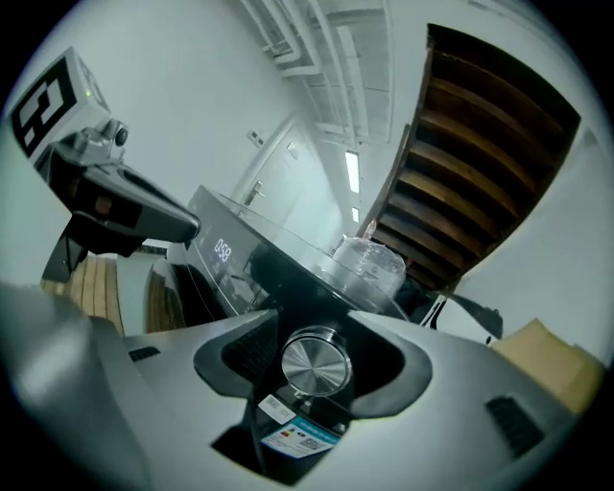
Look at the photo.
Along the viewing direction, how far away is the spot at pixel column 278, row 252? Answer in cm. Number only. 14.6
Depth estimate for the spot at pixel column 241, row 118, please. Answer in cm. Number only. 102.3
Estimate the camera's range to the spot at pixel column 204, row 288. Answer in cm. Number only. 18.4
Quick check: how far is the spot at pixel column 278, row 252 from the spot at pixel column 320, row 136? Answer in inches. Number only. 97.6
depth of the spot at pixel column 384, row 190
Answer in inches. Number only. 69.5
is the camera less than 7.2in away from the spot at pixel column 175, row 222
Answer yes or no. Yes
